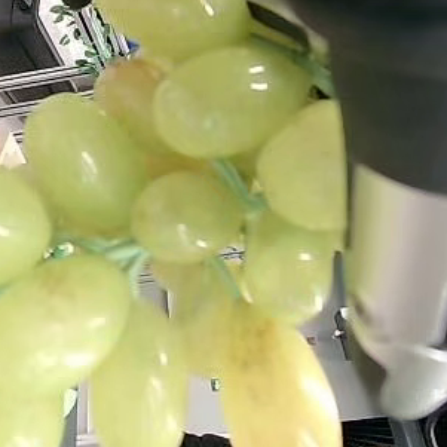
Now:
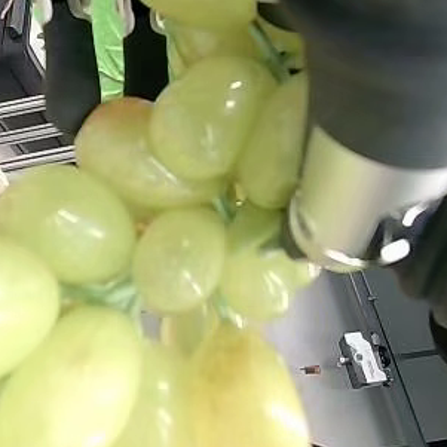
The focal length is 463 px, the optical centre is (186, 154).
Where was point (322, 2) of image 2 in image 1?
on the gripper
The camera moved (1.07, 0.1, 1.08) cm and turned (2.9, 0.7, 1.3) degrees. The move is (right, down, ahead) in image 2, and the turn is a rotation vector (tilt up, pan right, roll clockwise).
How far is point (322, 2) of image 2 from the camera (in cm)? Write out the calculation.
In image 1: it moves with the camera, so can't triangulate
Depth by eye ≈ 6.3 cm
